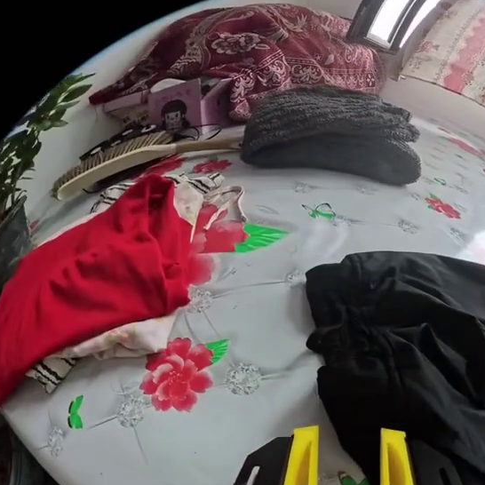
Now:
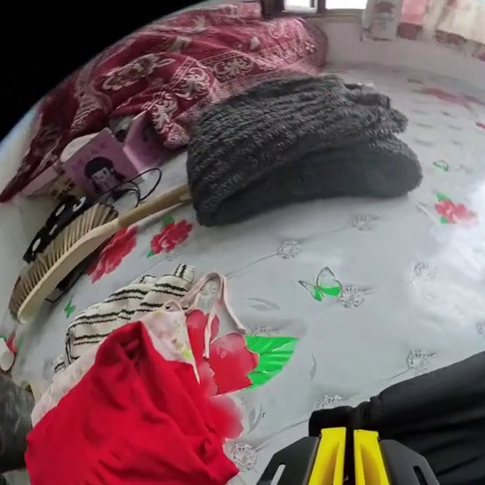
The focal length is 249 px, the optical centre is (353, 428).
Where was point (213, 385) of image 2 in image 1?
[201, 246]
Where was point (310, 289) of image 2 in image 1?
[309, 210]
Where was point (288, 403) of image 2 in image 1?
[260, 268]
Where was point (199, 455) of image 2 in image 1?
[164, 269]
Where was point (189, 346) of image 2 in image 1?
[196, 218]
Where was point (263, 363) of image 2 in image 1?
[251, 240]
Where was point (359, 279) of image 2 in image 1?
[350, 214]
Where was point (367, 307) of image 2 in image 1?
[352, 230]
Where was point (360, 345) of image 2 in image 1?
[338, 248]
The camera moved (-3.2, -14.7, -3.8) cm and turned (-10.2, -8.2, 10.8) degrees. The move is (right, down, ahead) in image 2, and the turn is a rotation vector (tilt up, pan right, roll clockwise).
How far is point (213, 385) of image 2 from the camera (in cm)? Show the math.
Same point in image 1: (201, 246)
Lens distortion: too large to triangulate
Estimated depth ~ 21.5 cm
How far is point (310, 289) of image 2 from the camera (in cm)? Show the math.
Same point in image 1: (309, 210)
Lens distortion: too large to triangulate
Estimated depth ~ 22.7 cm
